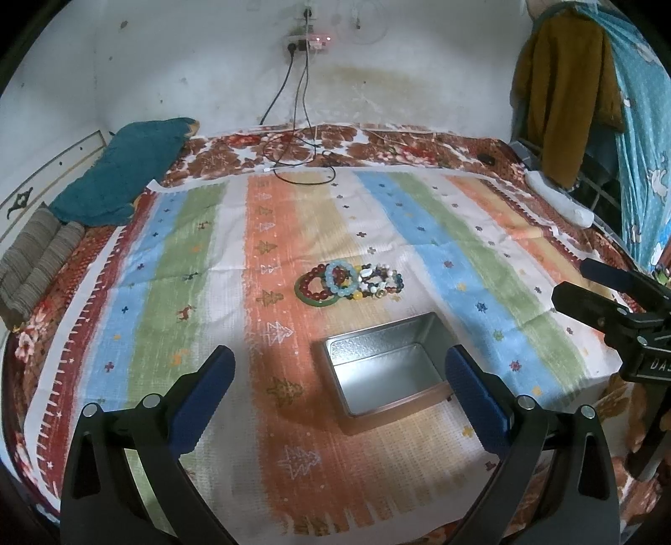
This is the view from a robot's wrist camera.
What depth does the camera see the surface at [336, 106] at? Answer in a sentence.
The photo places the surface at [336, 106] at a depth of 90.8 cm.
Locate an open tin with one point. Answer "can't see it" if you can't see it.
[388, 369]
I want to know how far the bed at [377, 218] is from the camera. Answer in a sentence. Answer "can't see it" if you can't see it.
From where the picture was taken, the bed at [377, 218] is about 55.7 cm away.
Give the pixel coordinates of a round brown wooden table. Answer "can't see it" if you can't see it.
can't see it
